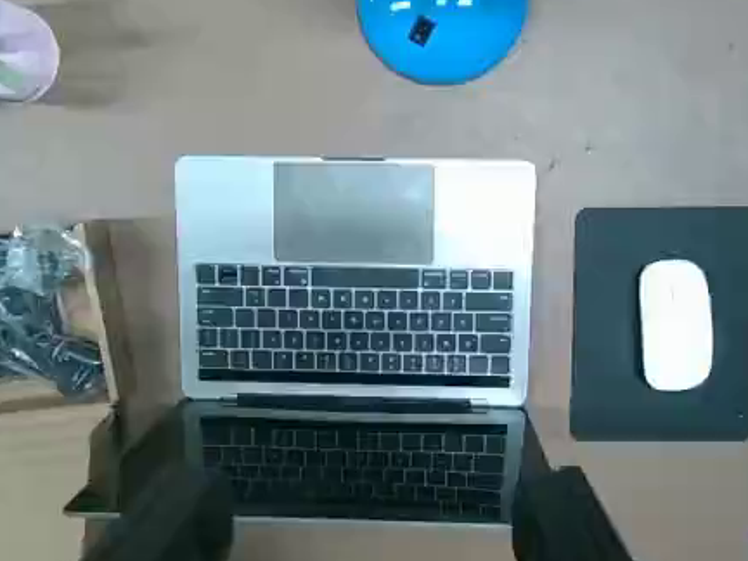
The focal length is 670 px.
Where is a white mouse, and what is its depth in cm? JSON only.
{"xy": [674, 321], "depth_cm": 55.5}
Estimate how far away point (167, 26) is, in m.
0.558
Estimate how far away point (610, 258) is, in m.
0.575
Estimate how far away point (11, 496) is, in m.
0.550
